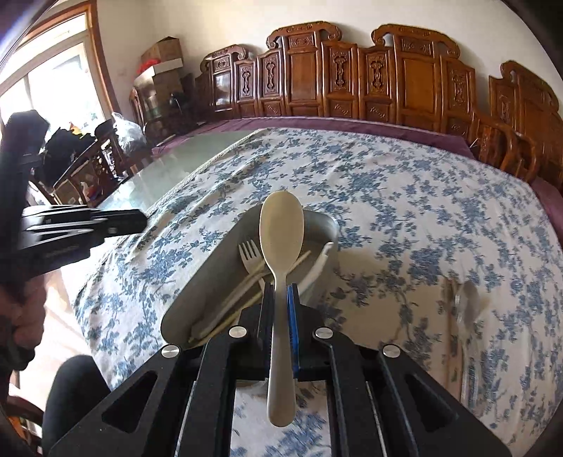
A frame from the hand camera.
(1) Which sits further from the lens, the point at (375,161) or the point at (226,301)?
[A] the point at (226,301)
[B] the point at (375,161)
Solution: B
(2) Length of the straight line joining the point at (138,211) and the point at (297,165)?
[A] 21.5 cm
[B] 115.8 cm
[C] 37.6 cm
[D] 66.0 cm
Solution: C
(3) Please tell me the depth of the point at (138,211) as seen from the camera.
[A] 16.6 cm
[B] 48.6 cm
[C] 83.3 cm
[D] 28.4 cm
Solution: A
(4) Need to know the nearer one: the point at (194,62) or the point at (129,253).
[A] the point at (129,253)
[B] the point at (194,62)
Solution: A
(5) I'd like the distance from the camera to the point at (312,251).
[A] 28.0 cm
[B] 14.7 cm
Solution: A
